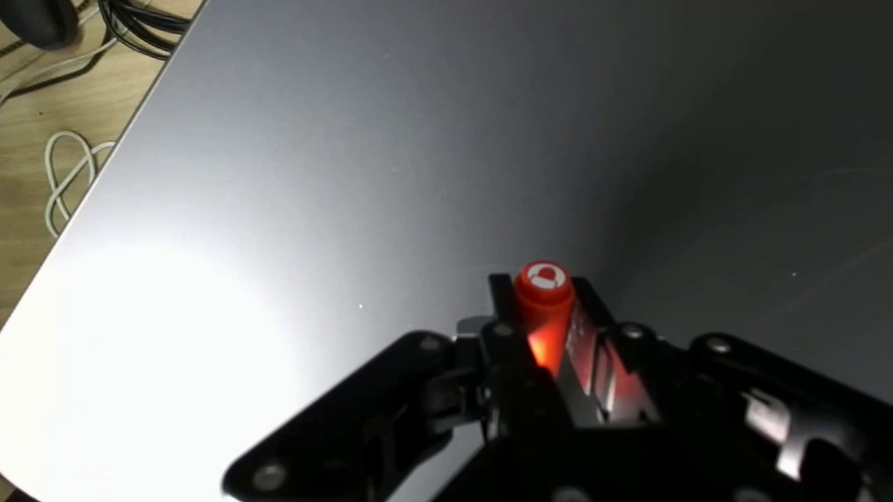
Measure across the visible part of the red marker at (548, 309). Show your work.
True size: about 3.2 cm
Edges: (537, 261), (560, 361)
Size in pixels = sqrt((560 - 537)^2 + (361 - 261)^2) = 103 px
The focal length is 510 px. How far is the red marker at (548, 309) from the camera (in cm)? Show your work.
Distance = focal length * true size / size in pixels = 510 * 3.2 / 103 = 15.8 cm
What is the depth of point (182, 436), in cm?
25.0
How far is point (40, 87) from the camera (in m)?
1.007
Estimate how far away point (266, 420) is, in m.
0.244
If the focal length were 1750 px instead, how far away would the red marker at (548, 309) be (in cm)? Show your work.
Distance = focal length * true size / size in pixels = 1750 * 3.2 / 103 = 54.4 cm
